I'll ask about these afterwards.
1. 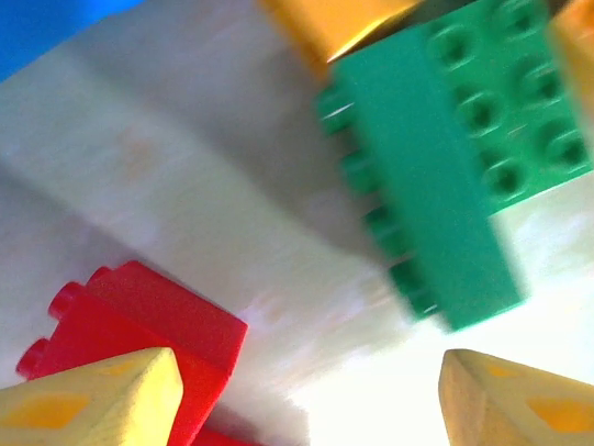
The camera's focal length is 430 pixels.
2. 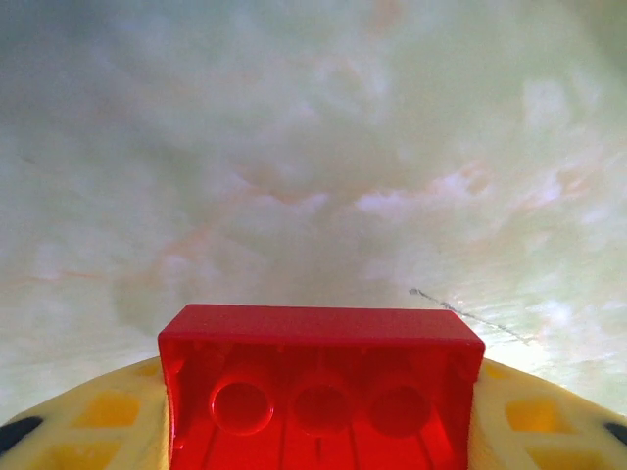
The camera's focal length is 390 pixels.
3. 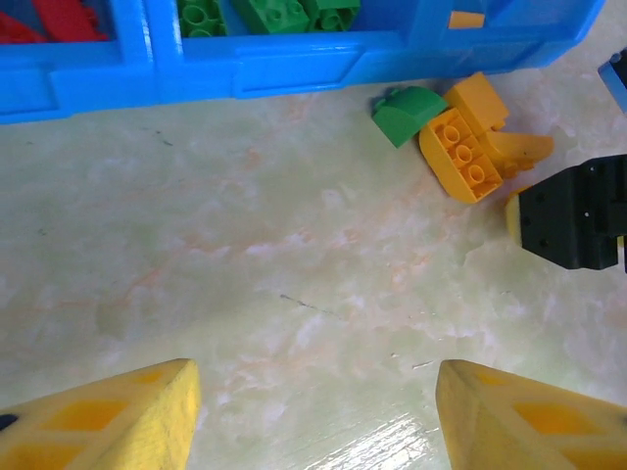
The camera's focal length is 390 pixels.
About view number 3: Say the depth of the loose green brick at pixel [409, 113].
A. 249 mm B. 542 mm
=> A
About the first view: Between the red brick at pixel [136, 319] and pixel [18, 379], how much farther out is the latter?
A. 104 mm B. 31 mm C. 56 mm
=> B
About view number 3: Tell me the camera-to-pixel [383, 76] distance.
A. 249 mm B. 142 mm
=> A
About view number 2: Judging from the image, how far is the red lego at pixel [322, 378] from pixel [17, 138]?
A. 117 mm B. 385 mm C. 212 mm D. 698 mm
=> A
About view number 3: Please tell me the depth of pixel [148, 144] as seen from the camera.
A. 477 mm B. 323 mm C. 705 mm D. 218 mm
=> D
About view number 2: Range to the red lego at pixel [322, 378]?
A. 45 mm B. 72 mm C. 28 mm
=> B
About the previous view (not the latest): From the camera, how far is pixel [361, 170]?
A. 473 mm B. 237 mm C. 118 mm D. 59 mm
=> C
